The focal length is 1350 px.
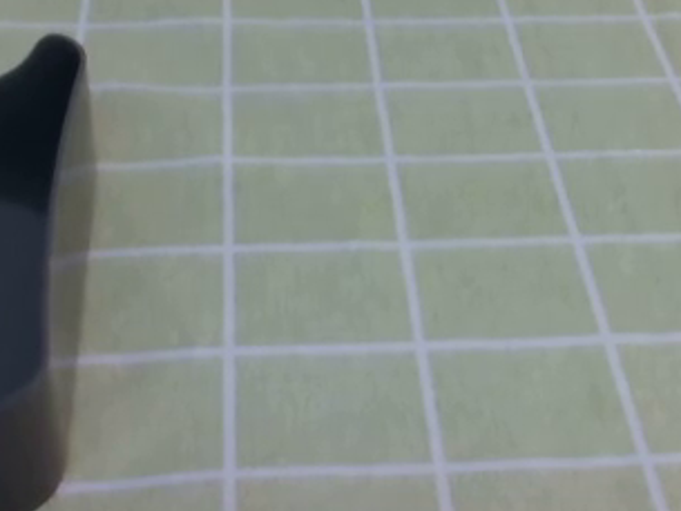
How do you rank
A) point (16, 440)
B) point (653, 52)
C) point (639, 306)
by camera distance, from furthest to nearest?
point (653, 52)
point (639, 306)
point (16, 440)

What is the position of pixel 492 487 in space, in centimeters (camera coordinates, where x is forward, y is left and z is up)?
(32.8, -3.7, -5.6)

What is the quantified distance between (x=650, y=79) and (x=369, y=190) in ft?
0.398

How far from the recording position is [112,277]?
37.8cm

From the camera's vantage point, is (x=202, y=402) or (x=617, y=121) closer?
(x=202, y=402)

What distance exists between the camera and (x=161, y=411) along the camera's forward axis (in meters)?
0.341

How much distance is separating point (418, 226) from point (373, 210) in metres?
0.015

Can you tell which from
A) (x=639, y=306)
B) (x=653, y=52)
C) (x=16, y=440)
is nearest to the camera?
(x=16, y=440)

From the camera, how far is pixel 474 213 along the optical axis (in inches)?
16.07

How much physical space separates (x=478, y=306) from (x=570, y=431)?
0.049 m

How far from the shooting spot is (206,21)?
0.483 meters

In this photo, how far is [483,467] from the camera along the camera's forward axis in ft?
1.092

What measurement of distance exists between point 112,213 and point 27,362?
0.210 feet

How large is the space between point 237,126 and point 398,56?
0.230 ft

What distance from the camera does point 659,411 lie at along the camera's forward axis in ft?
1.148

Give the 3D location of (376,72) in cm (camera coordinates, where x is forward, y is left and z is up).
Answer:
(46.4, -1.2, 6.3)

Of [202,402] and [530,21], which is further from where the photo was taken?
[530,21]

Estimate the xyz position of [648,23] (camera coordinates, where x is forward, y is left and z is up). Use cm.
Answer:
(49.8, -11.4, 8.6)

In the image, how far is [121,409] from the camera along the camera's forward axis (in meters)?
0.341

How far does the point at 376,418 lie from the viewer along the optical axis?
343mm

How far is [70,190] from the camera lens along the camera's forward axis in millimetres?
365

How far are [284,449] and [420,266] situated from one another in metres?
0.079

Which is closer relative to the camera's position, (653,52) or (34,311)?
(34,311)
